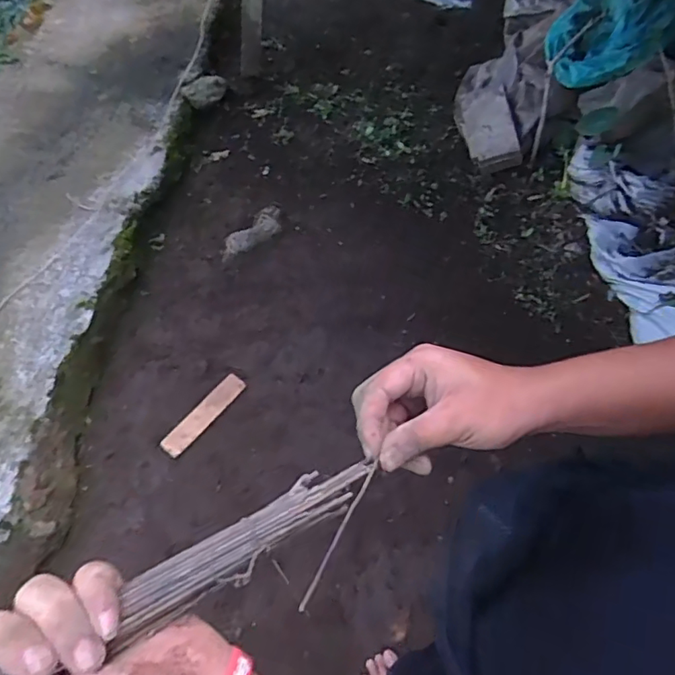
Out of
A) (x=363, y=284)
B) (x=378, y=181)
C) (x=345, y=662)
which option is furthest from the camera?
(x=378, y=181)

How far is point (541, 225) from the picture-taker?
187.9cm

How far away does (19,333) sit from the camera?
1625 mm

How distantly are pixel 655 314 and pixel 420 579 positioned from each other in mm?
1005

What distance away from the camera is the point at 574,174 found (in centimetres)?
188.4

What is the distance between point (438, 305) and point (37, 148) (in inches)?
65.33

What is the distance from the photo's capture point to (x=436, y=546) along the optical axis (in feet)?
4.620

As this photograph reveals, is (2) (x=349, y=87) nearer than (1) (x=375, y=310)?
No

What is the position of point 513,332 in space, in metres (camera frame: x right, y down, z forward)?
(0.567, -0.025, 1.692)

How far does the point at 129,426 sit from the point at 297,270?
711mm

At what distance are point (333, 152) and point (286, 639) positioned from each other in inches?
67.13

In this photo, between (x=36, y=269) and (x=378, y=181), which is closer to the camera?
(x=36, y=269)

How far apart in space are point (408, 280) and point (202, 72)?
1355 millimetres

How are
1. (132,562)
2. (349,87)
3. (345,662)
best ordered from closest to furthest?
(345,662)
(132,562)
(349,87)

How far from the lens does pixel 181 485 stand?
152.1cm

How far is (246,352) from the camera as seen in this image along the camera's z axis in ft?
5.661

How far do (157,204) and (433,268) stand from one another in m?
1.069

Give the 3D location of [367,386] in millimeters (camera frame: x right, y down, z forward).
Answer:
(21, 31, 367)

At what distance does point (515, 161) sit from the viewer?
6.552ft

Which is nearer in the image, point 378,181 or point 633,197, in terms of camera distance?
point 633,197

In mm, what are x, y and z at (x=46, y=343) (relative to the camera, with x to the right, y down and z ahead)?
(-845, 9, 1608)

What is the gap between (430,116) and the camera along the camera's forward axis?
2271 mm

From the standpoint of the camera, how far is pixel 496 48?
2480mm
